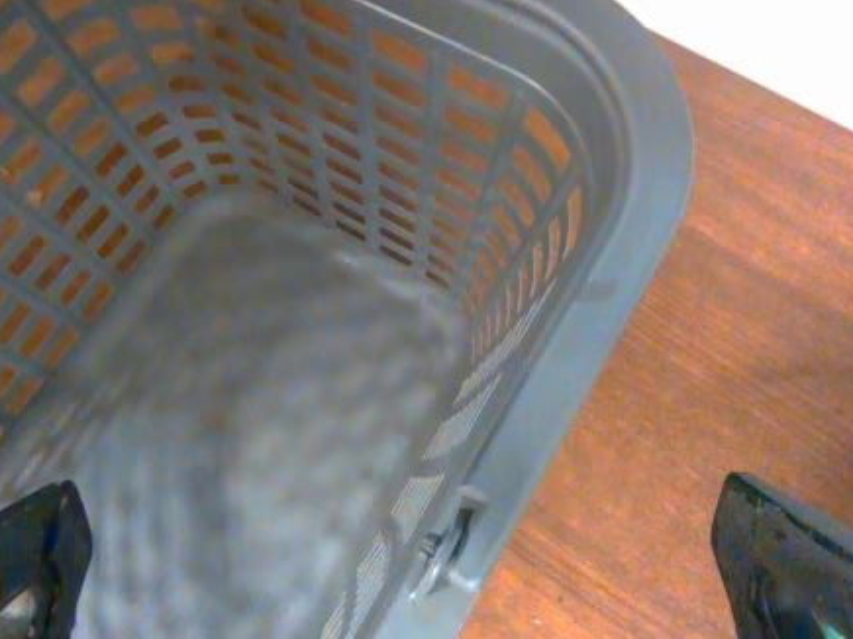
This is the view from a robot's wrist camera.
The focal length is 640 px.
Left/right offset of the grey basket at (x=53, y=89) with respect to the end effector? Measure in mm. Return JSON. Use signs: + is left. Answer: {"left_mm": 180}
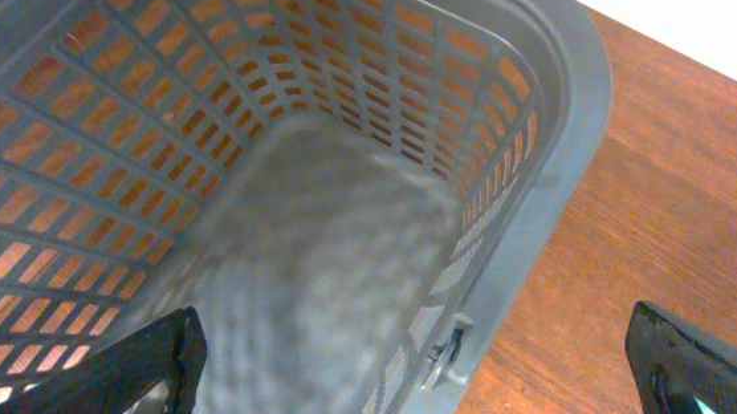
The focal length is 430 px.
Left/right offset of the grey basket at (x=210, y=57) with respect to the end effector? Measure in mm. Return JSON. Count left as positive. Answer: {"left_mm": 172}
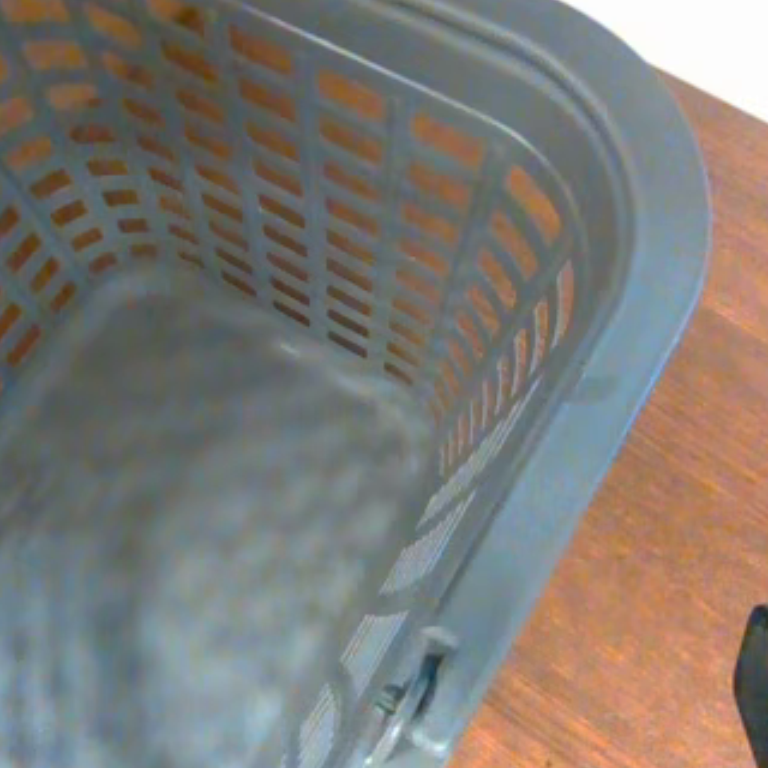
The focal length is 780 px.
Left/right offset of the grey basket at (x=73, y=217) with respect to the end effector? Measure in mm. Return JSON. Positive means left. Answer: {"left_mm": 158}
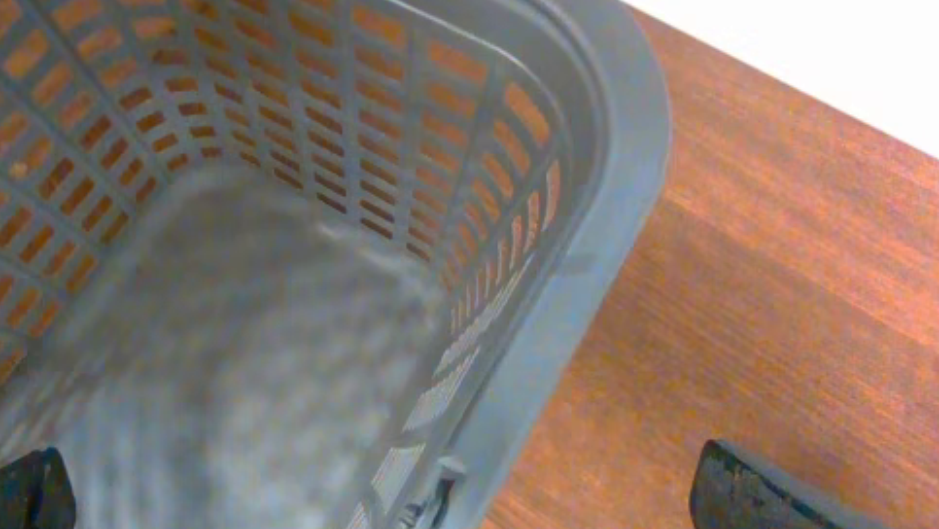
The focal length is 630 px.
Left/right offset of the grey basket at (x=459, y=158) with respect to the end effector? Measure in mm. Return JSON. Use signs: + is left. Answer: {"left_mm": -35}
